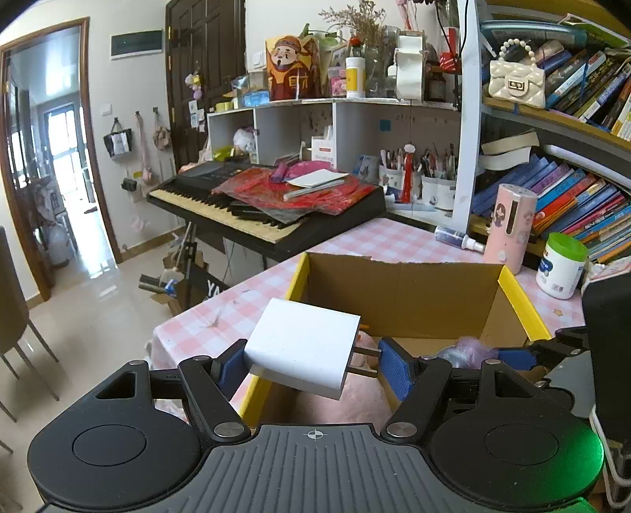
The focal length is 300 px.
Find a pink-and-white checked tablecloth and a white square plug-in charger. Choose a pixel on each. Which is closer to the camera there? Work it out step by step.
Pink-and-white checked tablecloth: pixel (379, 241), depth: about 61.1 cm
White square plug-in charger: pixel (304, 347), depth: about 12.9 cm
Depths: 12.9 < 61.1
Closer to the camera: white square plug-in charger
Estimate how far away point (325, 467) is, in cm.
4.9
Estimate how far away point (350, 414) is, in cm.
19.7
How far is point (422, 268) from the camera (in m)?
0.31
